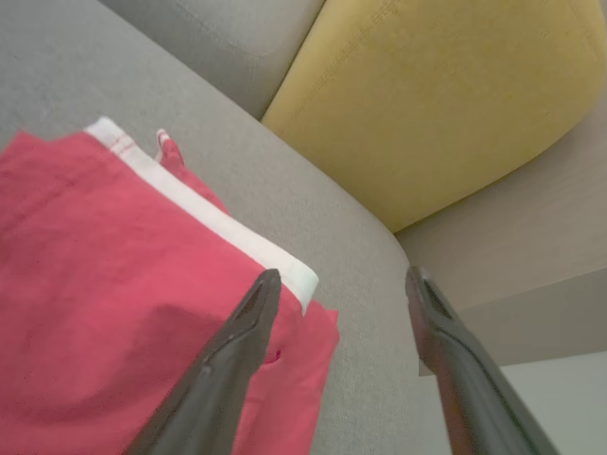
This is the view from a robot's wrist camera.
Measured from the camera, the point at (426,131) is 39 centimeters away.
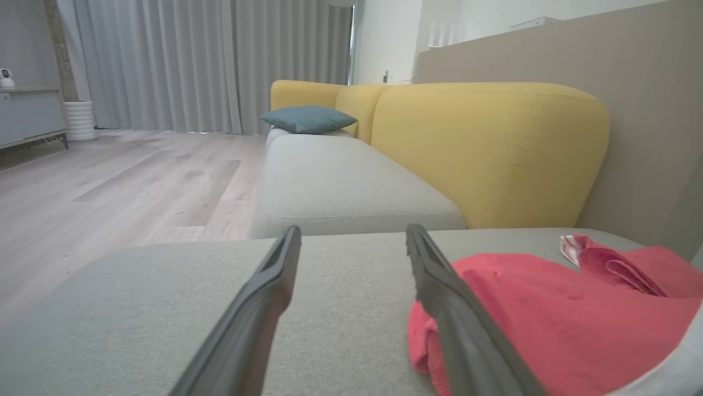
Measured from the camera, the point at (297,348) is 25 centimeters away.
